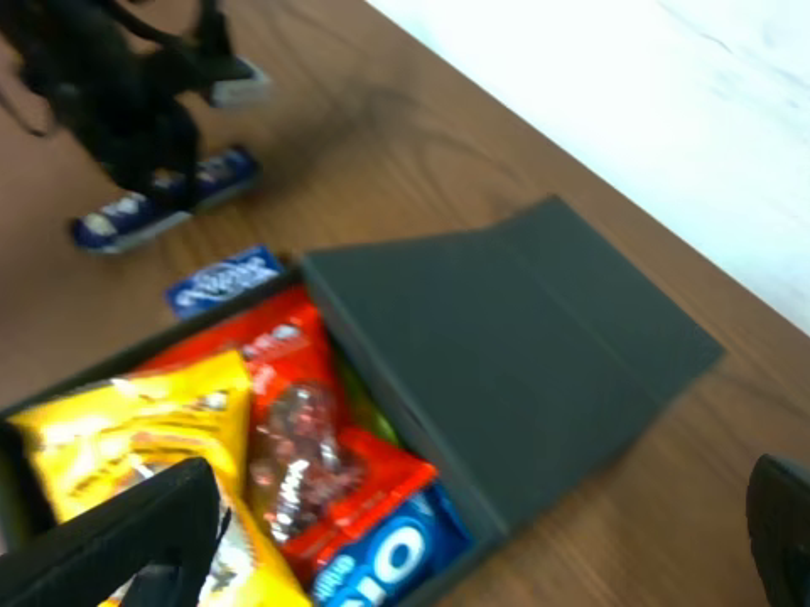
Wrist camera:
[request] how far is the hand from the lid located at column 522, row 346 at the finger tips
Give it in meters. Use a full sentence.
[reply] The lid located at column 522, row 346 lies roughly 0.286 m from the fingertips.
[request] Would you need to slide right to line up with the yellow packet located at column 125, row 429?
[reply] nope
[request] Please tell me the depth of the yellow packet located at column 125, row 429 as seen from the camera. Give it in meters. Use a full sentence.
[reply] The estimated depth of the yellow packet located at column 125, row 429 from the camera is 0.276 m.
